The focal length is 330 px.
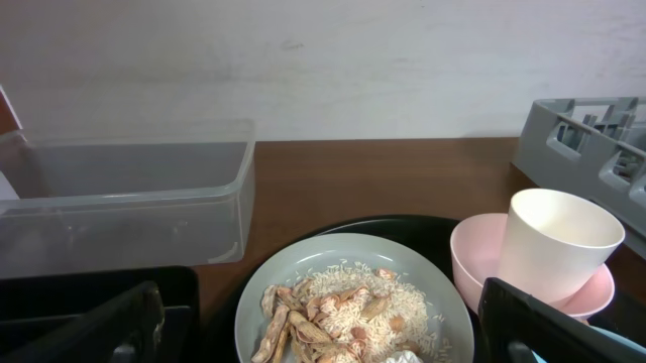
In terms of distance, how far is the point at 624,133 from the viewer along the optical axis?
52.8 cm

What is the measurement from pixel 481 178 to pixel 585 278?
273 millimetres

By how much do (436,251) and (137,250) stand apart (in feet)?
1.06

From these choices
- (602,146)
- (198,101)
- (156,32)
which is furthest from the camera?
(198,101)

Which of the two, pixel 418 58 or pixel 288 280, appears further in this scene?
pixel 418 58

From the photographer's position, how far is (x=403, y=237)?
0.39 metres

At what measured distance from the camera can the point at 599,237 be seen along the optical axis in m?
0.26

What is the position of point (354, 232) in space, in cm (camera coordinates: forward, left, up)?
(38.7, -3.5, -5.9)

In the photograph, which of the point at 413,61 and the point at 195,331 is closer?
the point at 195,331

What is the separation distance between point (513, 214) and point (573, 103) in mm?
373

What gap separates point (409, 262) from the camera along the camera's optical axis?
332 mm

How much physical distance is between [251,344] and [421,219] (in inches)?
9.01

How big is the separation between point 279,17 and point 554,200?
0.46m

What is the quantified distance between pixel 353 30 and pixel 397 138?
21.5 cm

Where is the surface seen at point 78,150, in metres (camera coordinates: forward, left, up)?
(0.466, 0.354, 0.046)

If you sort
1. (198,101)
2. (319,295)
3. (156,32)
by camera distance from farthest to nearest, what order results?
(198,101)
(156,32)
(319,295)

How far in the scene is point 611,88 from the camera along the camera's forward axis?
60.0cm

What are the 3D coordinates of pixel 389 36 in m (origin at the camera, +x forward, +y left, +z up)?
(0.545, -0.107, 0.243)

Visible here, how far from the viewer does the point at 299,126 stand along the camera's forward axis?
2.041 feet

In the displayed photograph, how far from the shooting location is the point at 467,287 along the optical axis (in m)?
0.28

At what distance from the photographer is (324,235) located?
0.36 meters

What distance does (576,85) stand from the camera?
595 millimetres
